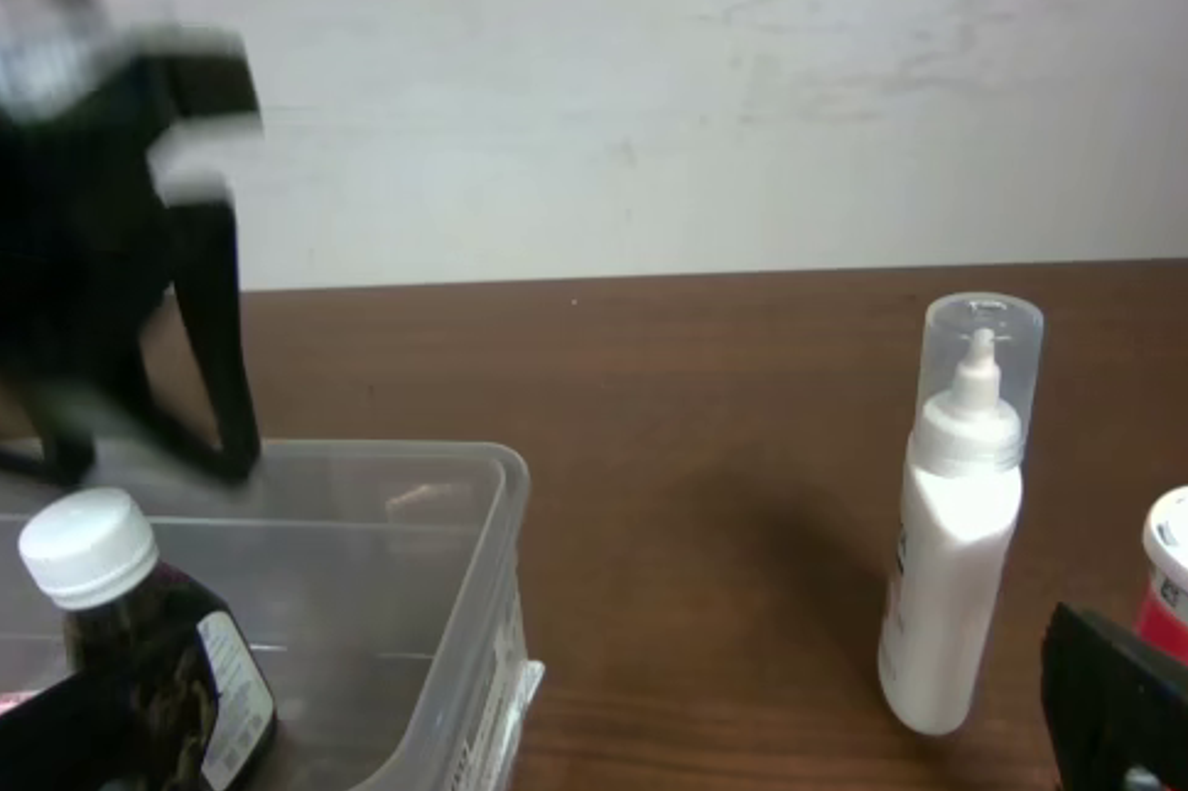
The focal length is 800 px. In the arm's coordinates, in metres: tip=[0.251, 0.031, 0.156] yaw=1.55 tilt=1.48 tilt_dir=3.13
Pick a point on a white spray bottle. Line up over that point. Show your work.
White spray bottle: at (951, 551)
Spot straight below the gripper: below the image
Error right in the image: about 0.094 m
Error up in the image: about 0.105 m
Image right, in the arm's axes = (cos(yaw), sin(yaw)) = (cos(1.55), sin(1.55)) = (0.021, 1.000)
Image up, in the arm's axes = (-sin(yaw), cos(yaw)) = (-1.000, 0.021)
Move = error right * image right + error up * image up = 0.094 * (0.021, 1.000) + 0.105 * (-1.000, 0.021) = (-0.103, 0.096) m
Goal = tip + move = (0.251, 0.031) + (-0.103, 0.096) = (0.148, 0.127) m
Distance to move = sqrt((-0.103)^2 + 0.096^2) = 0.141 m
Lined up before the move (within 0.02 m)? 0.141 >= 0.02, so no
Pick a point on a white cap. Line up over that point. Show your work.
White cap: at (89, 546)
Spot straight below the gripper: below the image
Error right in the image: about -0.134 m
Error up in the image: about 0.087 m
Image right, in the arm's axes = (cos(yaw), sin(yaw)) = (cos(1.55), sin(1.55)) = (0.021, 1.000)
Image up, in the arm's axes = (-sin(yaw), cos(yaw)) = (-1.000, 0.021)
Move = error right * image right + error up * image up = -0.134 * (0.021, 1.000) + 0.087 * (-1.000, 0.021) = (-0.090, -0.132) m
Goal = tip + move = (0.251, 0.031) + (-0.090, -0.132) = (0.161, -0.101) m
Distance to move = sqrt((-0.090)^2 + (-0.132)^2) = 0.160 m
Lined up before the move (within 0.02 m)? 0.160 >= 0.02, so no
